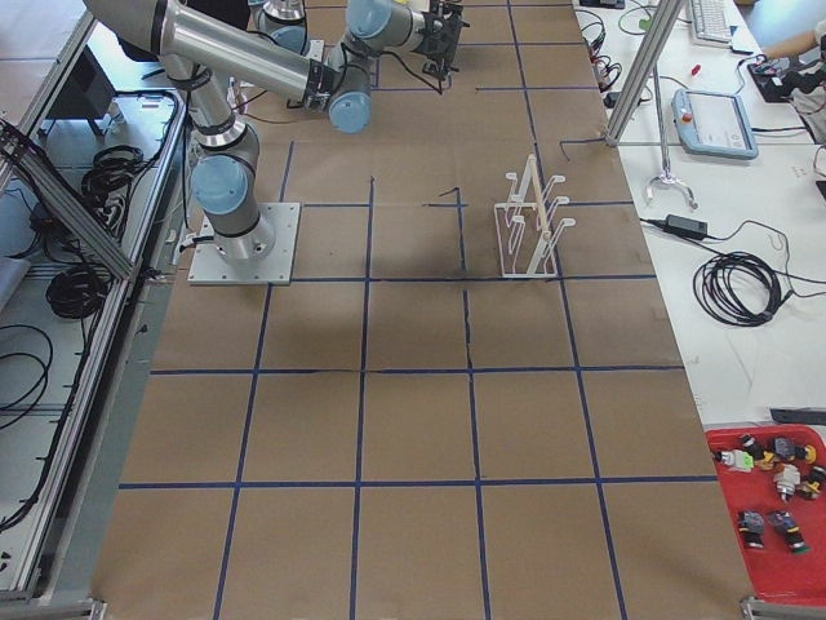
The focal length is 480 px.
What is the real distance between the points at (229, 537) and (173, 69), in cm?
90.1
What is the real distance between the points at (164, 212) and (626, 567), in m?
2.328
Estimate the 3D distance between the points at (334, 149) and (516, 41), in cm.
78.5
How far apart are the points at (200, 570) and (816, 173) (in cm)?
191.2
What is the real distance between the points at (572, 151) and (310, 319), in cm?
89.6
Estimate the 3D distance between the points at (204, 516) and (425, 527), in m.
0.426
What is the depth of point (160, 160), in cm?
228.8
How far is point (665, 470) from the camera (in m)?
0.951
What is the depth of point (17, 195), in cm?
214.9
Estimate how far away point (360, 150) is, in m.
1.402
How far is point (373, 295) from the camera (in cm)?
115.5
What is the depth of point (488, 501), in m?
0.927
